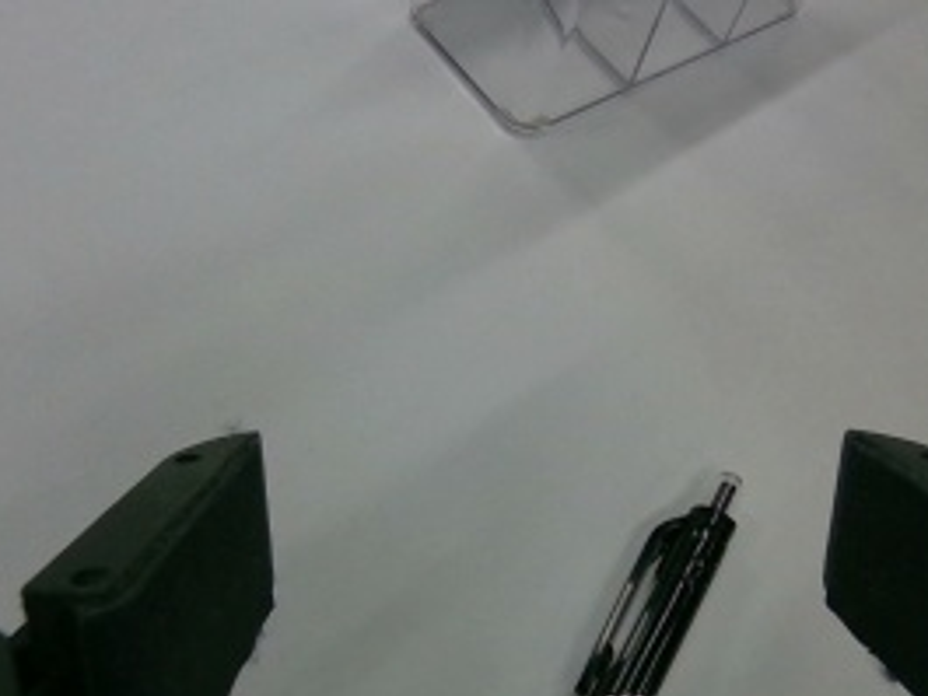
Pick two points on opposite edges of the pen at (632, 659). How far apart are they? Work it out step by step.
Physical span: about 1.5 cm
Edge pixels: (596, 642), (662, 674)
Span in the image = sqrt((662 - 596)^2 + (674 - 642)^2) = 73 px
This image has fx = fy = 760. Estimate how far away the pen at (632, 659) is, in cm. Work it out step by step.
Distance = focal length * physical span / span in the image = 760 * 1.5 / 73 = 15.6 cm
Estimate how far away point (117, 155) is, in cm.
19.3
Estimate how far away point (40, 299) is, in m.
0.173
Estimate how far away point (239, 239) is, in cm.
18.8
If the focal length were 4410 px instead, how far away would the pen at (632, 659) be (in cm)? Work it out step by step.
Distance = focal length * physical span / span in the image = 4410 * 1.5 / 73 = 90.6 cm
